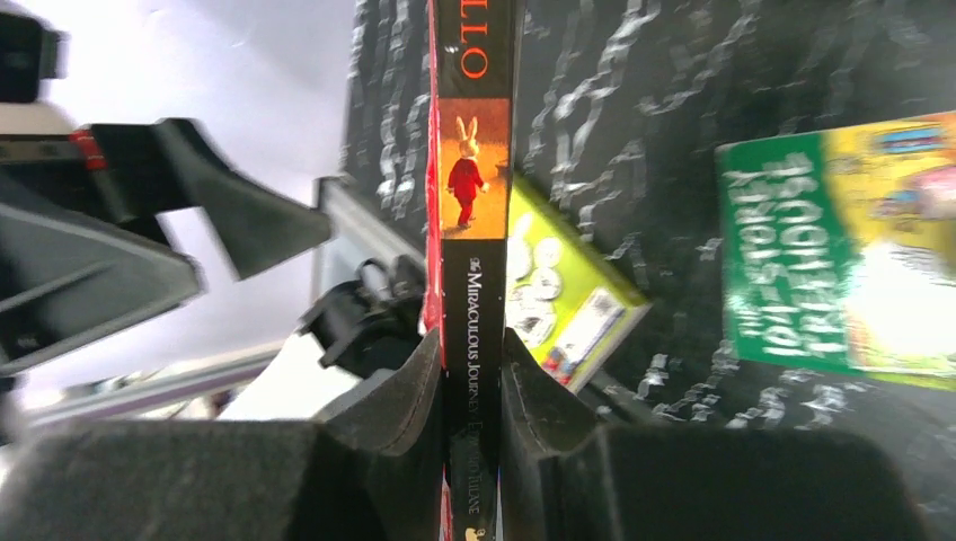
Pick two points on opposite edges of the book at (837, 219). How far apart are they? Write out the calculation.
Real size ≈ 12.7 cm
Edge pixels: (837, 129), (837, 371)
Size in the image = 371 - 129 = 242 px
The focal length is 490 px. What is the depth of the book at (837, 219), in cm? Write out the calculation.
Depth = focal length · real size / size in the image = 490 · 12.7 / 242 = 25.7 cm
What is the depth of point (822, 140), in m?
0.246
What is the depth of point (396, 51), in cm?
55.3
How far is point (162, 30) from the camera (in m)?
0.519
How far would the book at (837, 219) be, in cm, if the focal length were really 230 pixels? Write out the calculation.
Depth = focal length · real size / size in the image = 230 · 12.7 / 242 = 12.1 cm
